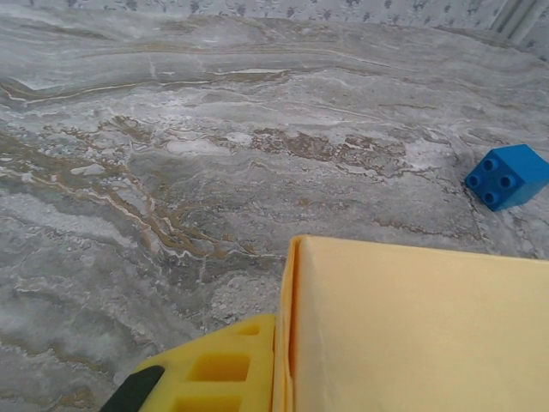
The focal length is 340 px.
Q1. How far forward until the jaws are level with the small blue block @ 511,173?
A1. It's 13.8 cm.

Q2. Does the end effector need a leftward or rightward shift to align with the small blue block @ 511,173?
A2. For the small blue block @ 511,173, it's right.

